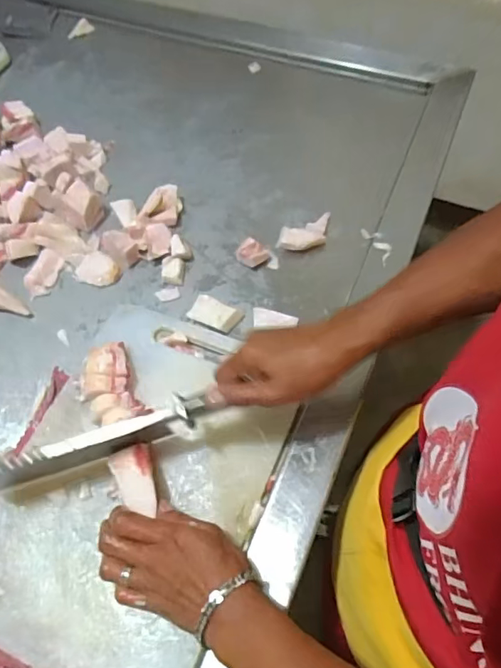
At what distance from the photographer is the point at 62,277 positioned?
62.0 centimetres

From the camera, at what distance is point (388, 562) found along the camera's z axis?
414mm

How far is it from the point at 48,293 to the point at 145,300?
120 millimetres

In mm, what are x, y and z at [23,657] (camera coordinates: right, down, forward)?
(-188, 268, 424)

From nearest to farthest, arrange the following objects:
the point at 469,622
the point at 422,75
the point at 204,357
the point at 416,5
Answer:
the point at 469,622 < the point at 204,357 < the point at 422,75 < the point at 416,5

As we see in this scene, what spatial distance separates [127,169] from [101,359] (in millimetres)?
311

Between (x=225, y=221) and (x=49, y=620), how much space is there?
0.469m

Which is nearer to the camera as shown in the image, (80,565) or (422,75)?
(80,565)

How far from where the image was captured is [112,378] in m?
0.513

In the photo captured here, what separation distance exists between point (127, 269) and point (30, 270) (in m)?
0.124

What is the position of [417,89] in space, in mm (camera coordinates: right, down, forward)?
(251, -367, 770)

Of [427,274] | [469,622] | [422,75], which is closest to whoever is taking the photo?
[469,622]

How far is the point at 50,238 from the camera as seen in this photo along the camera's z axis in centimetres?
63.3

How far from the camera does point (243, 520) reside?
48.0cm

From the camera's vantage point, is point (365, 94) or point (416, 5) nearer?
point (365, 94)

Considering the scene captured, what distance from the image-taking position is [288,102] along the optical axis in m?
0.785

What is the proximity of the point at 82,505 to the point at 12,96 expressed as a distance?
25.57 inches

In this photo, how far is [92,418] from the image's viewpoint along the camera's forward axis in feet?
1.692

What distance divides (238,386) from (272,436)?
110 millimetres

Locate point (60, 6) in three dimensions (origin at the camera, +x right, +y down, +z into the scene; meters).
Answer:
(-0.317, -0.546, 0.854)

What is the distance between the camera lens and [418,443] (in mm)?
371

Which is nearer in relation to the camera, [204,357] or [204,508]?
[204,508]

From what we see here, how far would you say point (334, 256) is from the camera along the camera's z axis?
2.051ft
